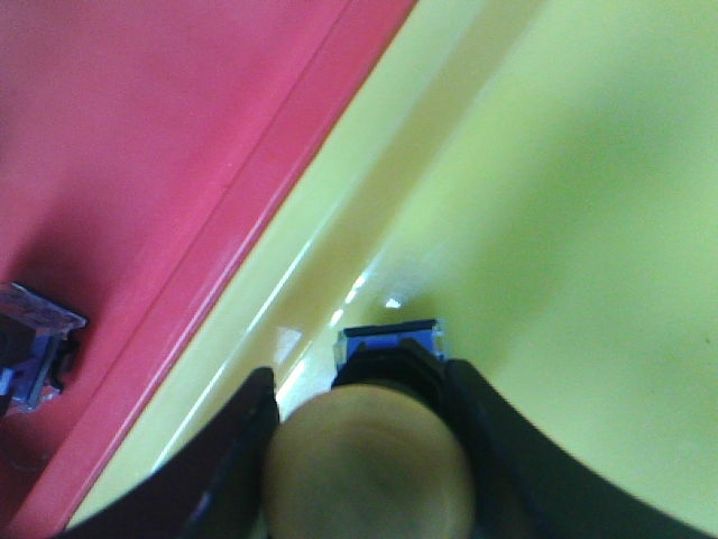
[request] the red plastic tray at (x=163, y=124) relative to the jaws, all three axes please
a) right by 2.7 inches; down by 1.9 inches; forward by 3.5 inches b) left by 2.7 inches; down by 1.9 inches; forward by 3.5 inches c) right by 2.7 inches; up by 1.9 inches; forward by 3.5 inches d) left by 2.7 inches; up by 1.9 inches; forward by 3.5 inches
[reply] d)
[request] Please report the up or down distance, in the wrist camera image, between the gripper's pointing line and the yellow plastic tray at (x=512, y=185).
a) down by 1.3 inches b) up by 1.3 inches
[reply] b)
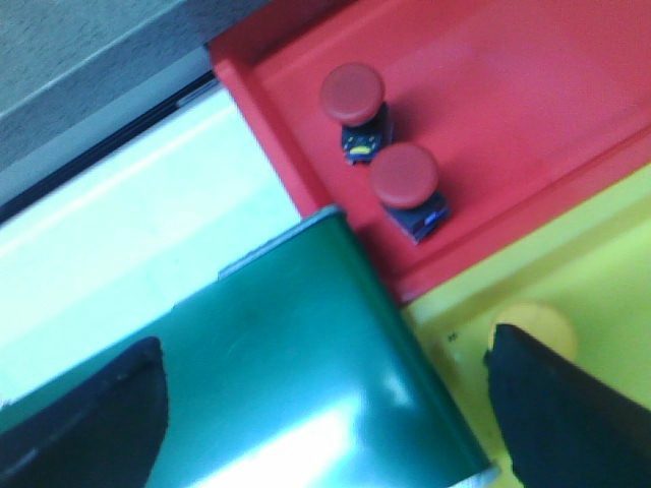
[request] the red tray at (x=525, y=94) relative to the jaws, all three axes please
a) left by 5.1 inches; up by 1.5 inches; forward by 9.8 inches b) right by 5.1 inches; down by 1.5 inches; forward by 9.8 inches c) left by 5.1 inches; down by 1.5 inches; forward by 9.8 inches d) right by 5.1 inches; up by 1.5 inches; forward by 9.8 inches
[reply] d)
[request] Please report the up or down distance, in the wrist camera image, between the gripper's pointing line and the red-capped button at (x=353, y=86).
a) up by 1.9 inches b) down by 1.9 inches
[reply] a)
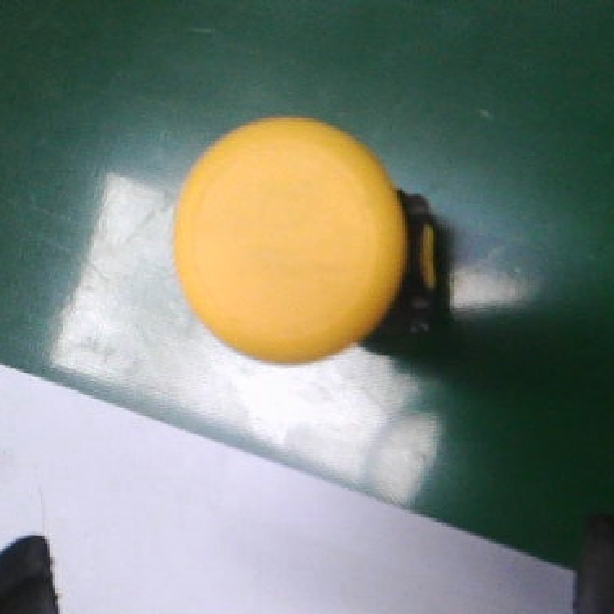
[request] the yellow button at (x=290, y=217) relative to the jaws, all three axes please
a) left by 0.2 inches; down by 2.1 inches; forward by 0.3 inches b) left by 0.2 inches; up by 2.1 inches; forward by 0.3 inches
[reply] b)
